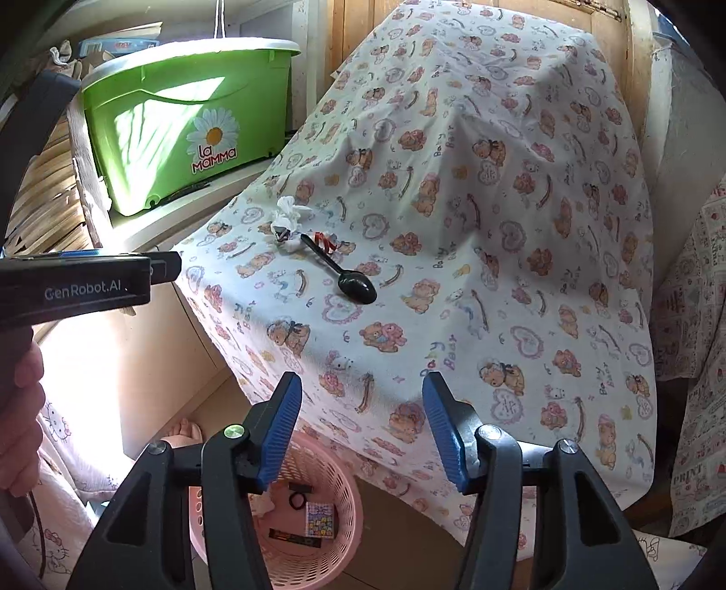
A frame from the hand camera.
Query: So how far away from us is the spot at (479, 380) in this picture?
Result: 7.1 inches
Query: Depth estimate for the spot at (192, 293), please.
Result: 10.6 inches
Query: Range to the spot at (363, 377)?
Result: 7.2 inches
